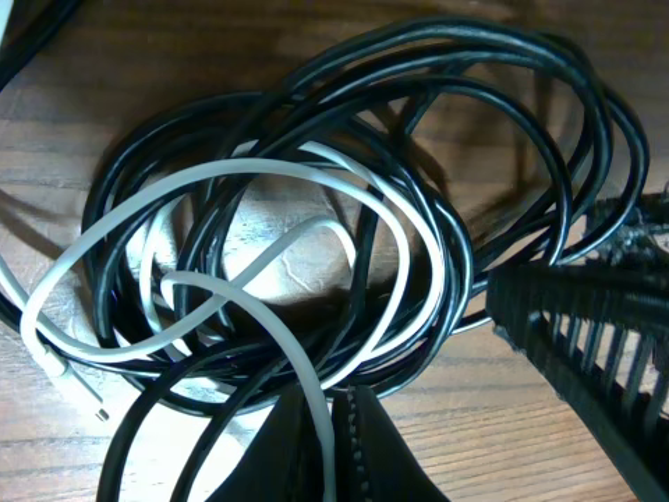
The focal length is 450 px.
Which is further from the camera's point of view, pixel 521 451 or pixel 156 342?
pixel 521 451

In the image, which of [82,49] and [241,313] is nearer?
[82,49]

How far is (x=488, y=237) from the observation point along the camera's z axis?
158 mm

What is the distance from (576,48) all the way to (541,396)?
0.471ft

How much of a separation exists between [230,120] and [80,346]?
73 mm

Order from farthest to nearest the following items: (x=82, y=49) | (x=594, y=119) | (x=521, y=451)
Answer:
(x=521, y=451) > (x=594, y=119) > (x=82, y=49)

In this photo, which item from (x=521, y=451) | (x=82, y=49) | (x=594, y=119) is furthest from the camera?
(x=521, y=451)

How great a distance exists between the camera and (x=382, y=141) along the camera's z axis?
4.80 inches

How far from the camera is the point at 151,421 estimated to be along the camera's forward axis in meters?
0.156

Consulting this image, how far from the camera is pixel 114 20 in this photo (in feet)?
0.350

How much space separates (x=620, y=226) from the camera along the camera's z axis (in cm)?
13.8

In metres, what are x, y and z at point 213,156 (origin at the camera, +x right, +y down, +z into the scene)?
(-0.033, -0.025, 0.122)

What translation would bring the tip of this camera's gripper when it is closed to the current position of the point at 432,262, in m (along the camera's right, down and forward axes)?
(0.031, -0.030, 0.037)

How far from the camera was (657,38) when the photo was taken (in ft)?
0.475

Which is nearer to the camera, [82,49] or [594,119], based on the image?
[82,49]

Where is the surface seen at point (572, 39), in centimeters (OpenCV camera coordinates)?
(7.2, -6.4, 13.7)

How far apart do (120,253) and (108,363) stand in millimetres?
32

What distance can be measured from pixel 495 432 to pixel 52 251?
190mm

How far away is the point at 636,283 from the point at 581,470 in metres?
0.203

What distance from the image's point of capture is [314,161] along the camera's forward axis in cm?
12.3

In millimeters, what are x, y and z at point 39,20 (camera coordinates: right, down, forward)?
(-67, -52, 100)

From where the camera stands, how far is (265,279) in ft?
0.474

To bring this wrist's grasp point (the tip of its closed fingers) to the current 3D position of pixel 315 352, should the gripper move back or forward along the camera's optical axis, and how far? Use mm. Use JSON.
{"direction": "forward", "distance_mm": 47}

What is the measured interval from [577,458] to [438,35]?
0.714 ft

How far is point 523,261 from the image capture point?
0.154 m

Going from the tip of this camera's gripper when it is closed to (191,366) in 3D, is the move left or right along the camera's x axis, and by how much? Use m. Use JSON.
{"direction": "left", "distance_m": 0.039}

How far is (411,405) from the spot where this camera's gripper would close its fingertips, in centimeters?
10.0
